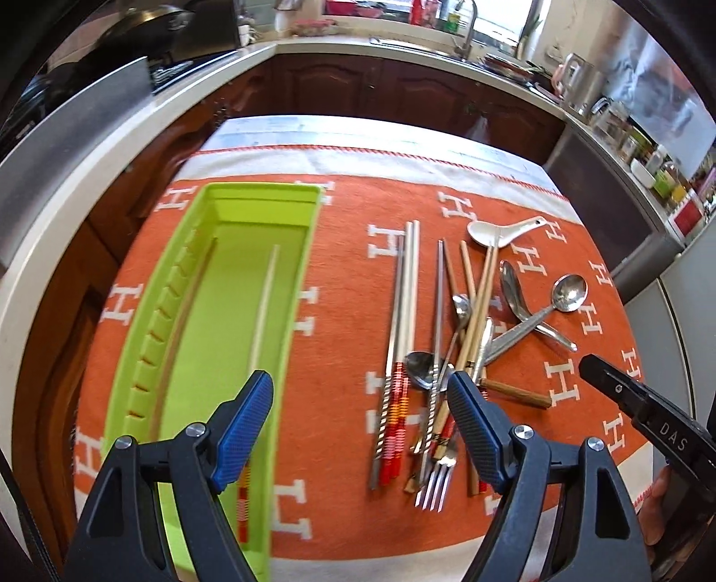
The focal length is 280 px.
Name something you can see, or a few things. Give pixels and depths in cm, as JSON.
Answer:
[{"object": "fork", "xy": [436, 481], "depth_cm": 15.6}, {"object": "wooden handle", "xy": [515, 392], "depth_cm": 18.9}, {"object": "orange cloth", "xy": [340, 323], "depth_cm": 21.4}, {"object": "white ceramic spoon", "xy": [506, 231], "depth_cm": 28.5}, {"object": "green tray", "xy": [246, 268], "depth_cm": 22.8}]

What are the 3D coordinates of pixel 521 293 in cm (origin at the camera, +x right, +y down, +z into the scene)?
(16.4, -1.0, 23.8)

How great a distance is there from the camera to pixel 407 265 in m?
0.245

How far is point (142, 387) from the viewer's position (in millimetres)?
146

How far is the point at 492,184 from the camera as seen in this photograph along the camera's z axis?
353mm

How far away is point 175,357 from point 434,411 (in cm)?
19.9

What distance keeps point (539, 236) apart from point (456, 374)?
0.318 metres

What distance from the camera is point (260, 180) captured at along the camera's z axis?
293mm

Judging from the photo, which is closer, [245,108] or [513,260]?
[513,260]

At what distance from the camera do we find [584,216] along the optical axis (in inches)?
25.82

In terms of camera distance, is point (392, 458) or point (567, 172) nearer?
point (392, 458)

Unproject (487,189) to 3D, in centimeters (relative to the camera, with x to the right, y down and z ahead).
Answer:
(19.1, -16.7, 34.3)

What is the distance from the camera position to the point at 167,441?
6.6cm

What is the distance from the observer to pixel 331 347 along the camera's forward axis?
0.204 metres

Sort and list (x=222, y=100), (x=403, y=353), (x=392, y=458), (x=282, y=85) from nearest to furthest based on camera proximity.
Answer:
(x=392, y=458) → (x=403, y=353) → (x=222, y=100) → (x=282, y=85)

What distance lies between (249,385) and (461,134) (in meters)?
1.079

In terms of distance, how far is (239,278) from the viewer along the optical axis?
0.728 ft

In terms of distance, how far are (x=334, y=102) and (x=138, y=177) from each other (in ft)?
2.446
